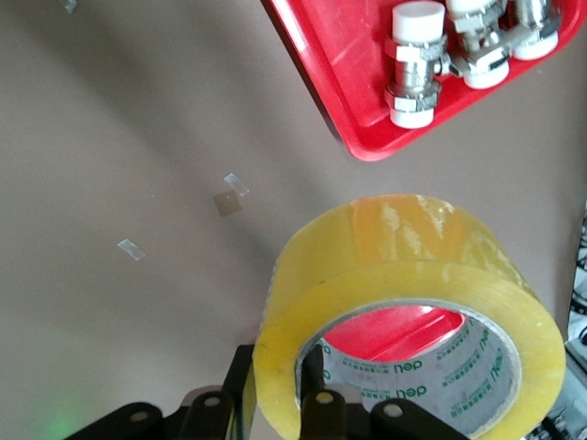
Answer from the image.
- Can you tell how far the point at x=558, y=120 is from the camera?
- Close to 48.6 centimetres.
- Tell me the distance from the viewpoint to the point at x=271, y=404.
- Maybe 15.0 centimetres.
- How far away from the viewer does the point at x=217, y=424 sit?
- Its depth is about 10.7 centimetres.
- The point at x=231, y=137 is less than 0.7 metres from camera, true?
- yes
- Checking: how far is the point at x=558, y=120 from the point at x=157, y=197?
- It's about 48.0 centimetres.
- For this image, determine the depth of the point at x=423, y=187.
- 49.9 centimetres, roughly.
